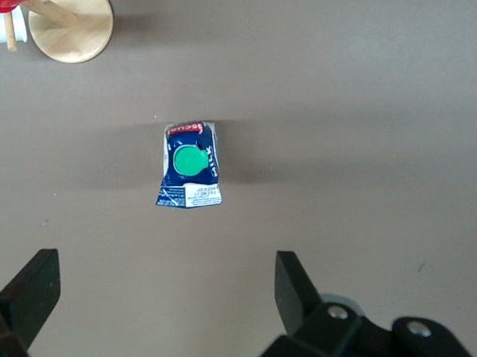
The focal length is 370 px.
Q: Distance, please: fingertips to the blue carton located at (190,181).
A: 22.3 centimeters
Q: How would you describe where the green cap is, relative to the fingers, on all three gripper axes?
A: Right by 1.0 centimeters / up by 1.7 centimeters / forward by 22.0 centimeters
